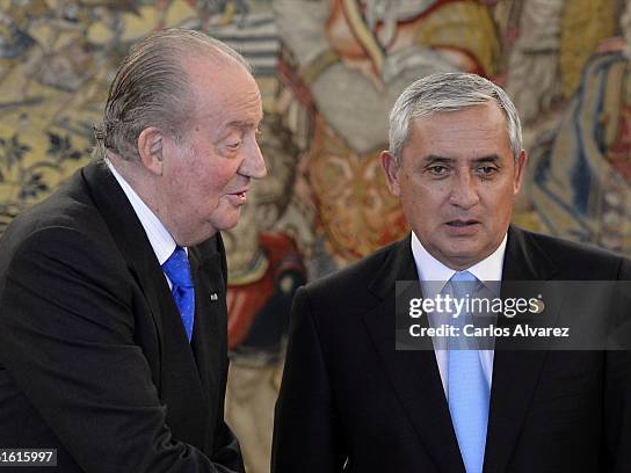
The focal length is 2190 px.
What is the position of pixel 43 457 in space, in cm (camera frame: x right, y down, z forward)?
(-52, 42, 418)

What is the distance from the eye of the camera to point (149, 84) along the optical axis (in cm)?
442

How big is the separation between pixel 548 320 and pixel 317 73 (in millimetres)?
3024

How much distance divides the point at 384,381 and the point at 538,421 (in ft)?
1.23

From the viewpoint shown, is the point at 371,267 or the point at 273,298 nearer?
the point at 371,267

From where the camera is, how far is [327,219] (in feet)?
25.5

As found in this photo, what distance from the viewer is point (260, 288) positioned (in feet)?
25.5

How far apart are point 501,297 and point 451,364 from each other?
0.23m

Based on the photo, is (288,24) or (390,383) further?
(288,24)

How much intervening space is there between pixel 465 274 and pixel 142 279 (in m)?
0.87

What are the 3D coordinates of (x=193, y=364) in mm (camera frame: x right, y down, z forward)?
(-251, 263, 4502)

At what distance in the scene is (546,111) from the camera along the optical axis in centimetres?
772

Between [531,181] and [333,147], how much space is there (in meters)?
0.72

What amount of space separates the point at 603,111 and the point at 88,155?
1.81 m

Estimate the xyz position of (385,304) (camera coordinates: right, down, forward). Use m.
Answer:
(0.16, 0.15, 4.92)

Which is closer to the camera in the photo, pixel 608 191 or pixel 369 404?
pixel 369 404

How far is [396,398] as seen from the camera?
4.71m

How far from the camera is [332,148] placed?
775 centimetres

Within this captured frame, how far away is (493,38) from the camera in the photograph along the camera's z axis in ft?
25.2

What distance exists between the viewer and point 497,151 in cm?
476

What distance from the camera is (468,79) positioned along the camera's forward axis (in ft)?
15.9
